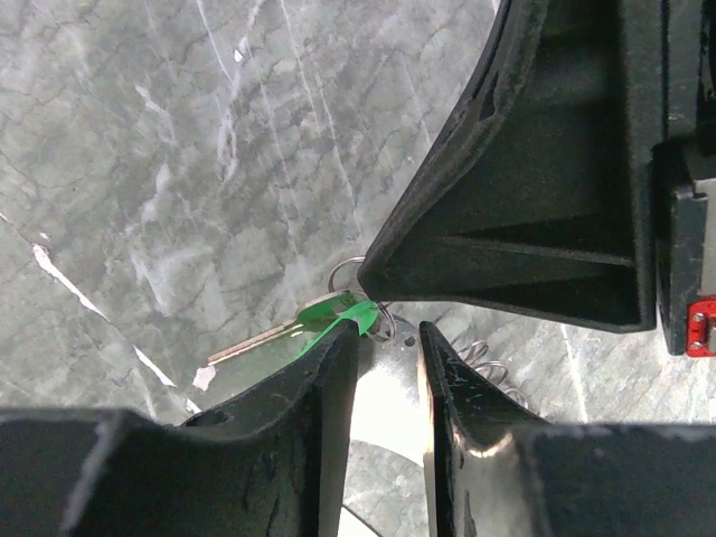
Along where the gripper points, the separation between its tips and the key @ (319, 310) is 1.3 centimeters.
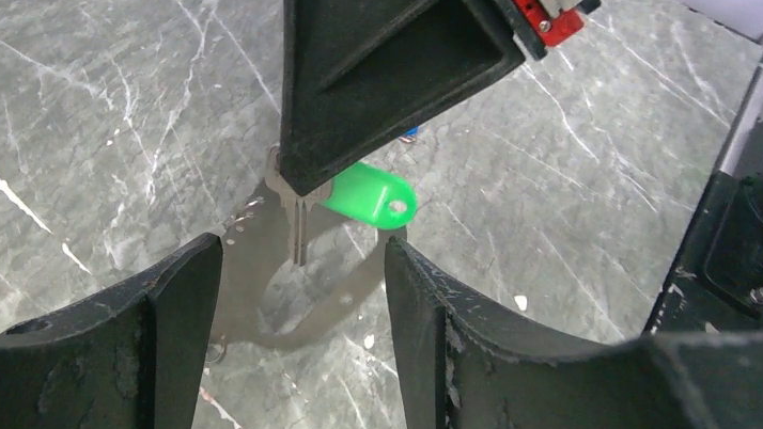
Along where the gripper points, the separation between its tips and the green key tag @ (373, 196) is 1.3 centimeters.
